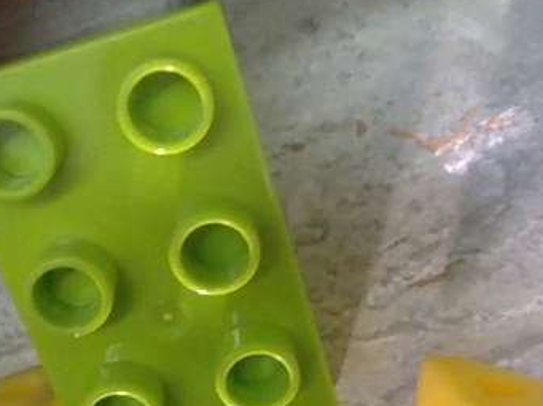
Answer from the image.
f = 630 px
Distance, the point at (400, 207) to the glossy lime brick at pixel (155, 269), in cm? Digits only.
3.8
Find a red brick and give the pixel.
Not in the image.
